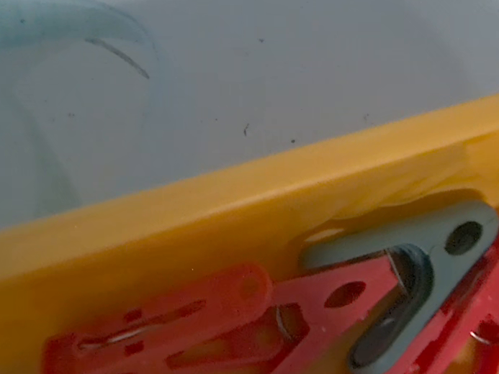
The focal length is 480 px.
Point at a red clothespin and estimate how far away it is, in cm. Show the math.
Pixel: (132, 352)
Edges: (41, 365), (267, 308)
Size in pixels = √((267 - 41)² + (365 - 308)²) = 233 px
Real size ≈ 5.5 cm
Depth = focal length × real size / size in pixels = 480 × 5.5 / 233 = 11.3 cm
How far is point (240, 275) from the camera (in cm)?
11.5
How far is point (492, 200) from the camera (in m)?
0.142
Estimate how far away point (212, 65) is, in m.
0.137
